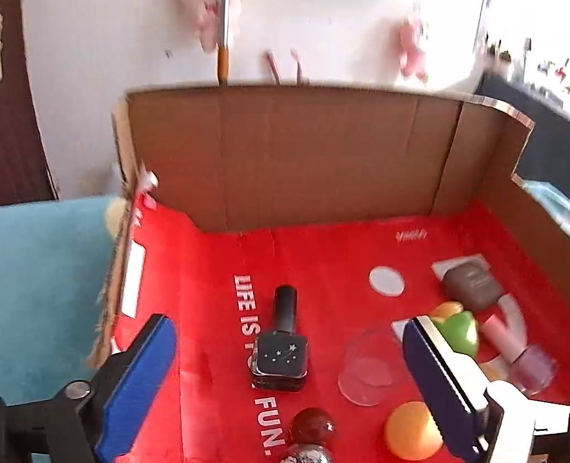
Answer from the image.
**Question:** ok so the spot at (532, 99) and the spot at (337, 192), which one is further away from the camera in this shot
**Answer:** the spot at (532, 99)

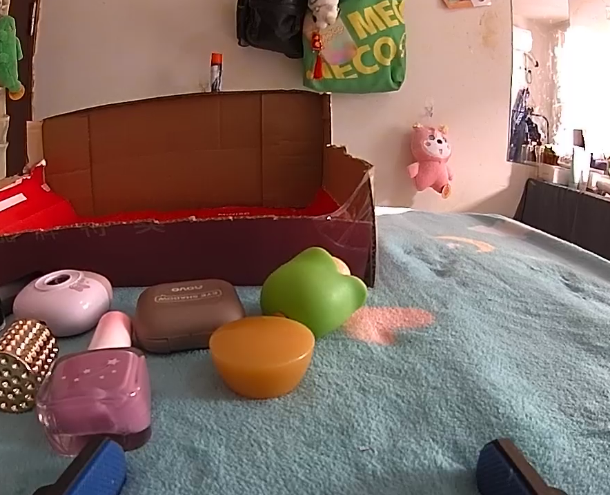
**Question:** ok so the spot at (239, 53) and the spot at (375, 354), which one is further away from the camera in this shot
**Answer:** the spot at (239, 53)

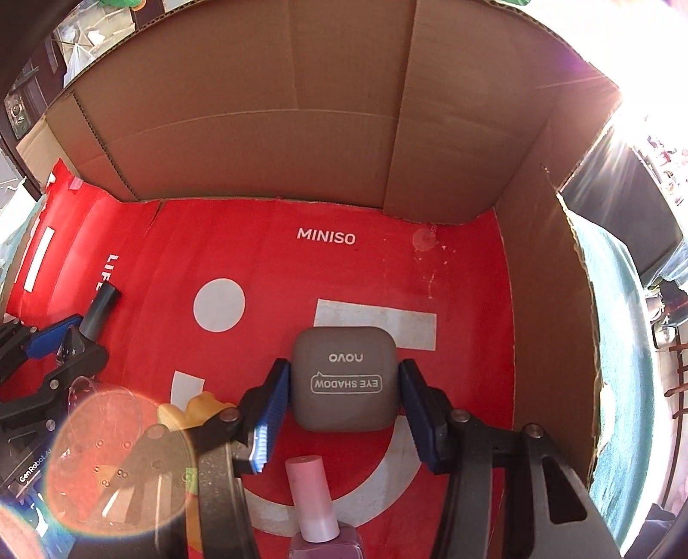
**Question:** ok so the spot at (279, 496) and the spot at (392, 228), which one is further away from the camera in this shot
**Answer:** the spot at (392, 228)

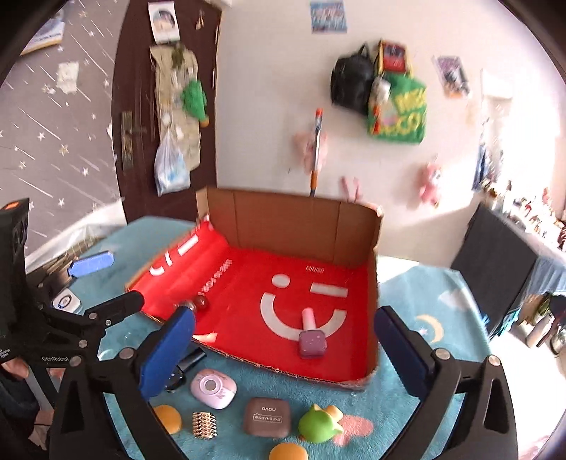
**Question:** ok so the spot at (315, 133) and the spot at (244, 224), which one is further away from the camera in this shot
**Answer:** the spot at (315, 133)

